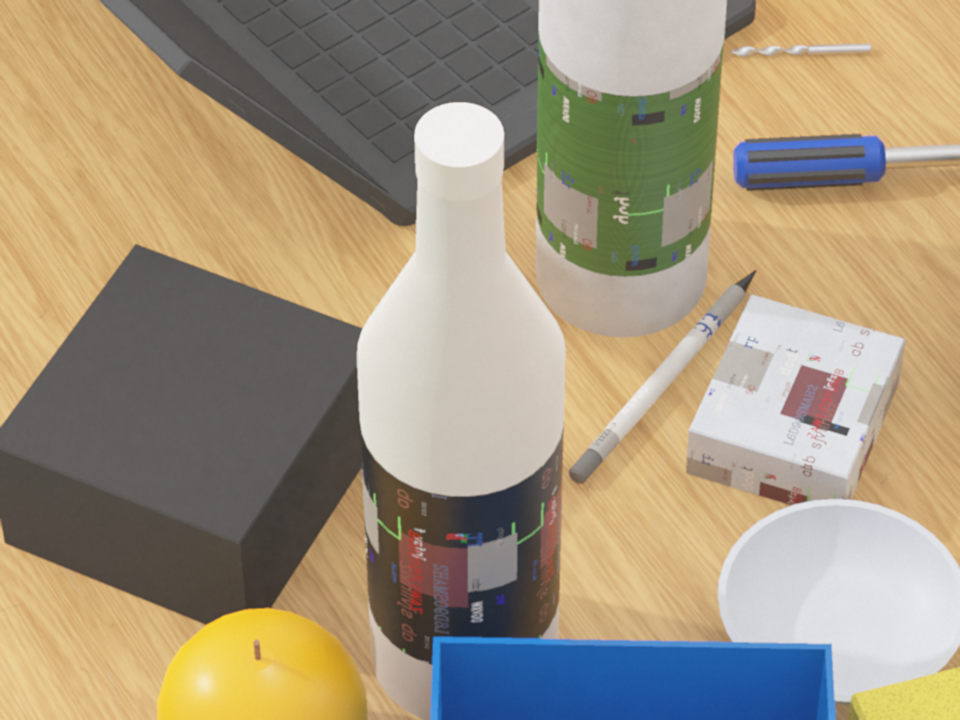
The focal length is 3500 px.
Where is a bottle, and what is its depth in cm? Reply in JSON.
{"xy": [459, 424], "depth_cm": 125.0}
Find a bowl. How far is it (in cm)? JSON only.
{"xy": [846, 591], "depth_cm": 143.2}
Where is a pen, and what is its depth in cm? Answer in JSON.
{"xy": [659, 381], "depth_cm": 149.8}
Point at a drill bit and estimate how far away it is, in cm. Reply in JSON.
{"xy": [806, 50], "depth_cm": 163.3}
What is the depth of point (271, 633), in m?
1.334
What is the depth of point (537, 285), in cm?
154.5
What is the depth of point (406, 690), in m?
1.388
